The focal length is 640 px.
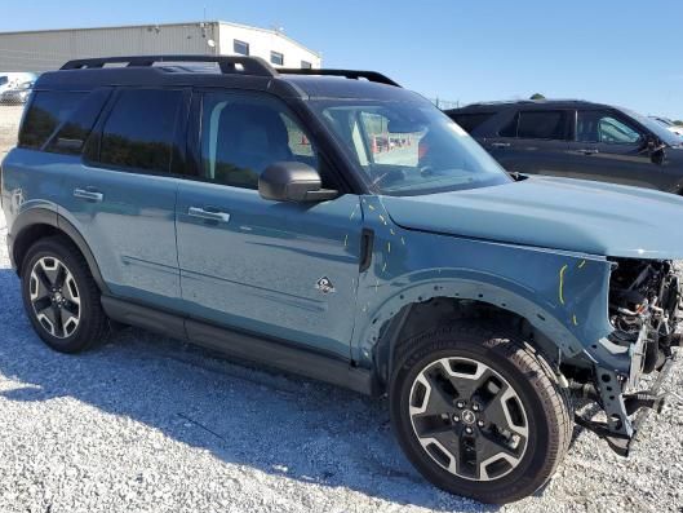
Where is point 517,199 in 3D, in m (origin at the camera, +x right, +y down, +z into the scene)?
(0.87, -0.28, 3.17)

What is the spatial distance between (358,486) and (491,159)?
2209mm

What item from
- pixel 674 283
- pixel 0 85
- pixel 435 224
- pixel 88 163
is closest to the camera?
pixel 435 224

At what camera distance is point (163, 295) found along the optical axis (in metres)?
3.97

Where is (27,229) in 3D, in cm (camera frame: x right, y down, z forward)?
(-220, -19, 463)

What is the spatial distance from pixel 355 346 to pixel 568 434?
3.53 feet

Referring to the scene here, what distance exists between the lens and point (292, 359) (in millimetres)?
3380

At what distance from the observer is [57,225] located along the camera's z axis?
439 centimetres

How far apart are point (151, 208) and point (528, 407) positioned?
2.41 metres

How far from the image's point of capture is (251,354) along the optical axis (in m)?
3.56

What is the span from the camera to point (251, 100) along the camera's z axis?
361cm

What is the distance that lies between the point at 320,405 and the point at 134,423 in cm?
105

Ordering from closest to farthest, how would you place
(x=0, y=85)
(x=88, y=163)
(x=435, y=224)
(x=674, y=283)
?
(x=435, y=224)
(x=674, y=283)
(x=88, y=163)
(x=0, y=85)

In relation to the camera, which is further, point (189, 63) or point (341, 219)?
point (189, 63)

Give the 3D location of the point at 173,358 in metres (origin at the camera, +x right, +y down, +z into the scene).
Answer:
(-1.16, 0.71, 4.50)

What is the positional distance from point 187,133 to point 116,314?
1.28m

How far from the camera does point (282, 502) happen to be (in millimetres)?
2885

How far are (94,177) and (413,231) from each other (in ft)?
7.53

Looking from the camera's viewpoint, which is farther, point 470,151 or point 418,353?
point 470,151

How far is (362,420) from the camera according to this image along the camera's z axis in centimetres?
365

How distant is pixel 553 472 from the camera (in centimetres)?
273

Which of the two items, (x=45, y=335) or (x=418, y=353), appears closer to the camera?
(x=418, y=353)

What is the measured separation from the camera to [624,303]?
2.96 meters
